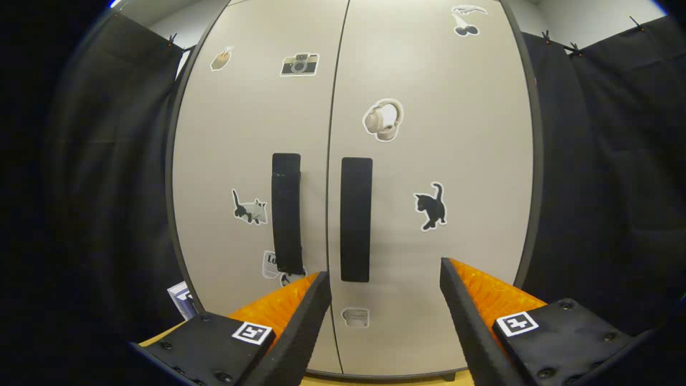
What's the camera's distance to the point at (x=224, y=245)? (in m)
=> 0.305
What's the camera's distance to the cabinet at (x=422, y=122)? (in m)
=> 0.244
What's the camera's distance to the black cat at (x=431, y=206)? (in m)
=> 0.253
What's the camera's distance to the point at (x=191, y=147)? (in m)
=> 0.290
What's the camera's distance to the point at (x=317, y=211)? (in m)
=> 0.276
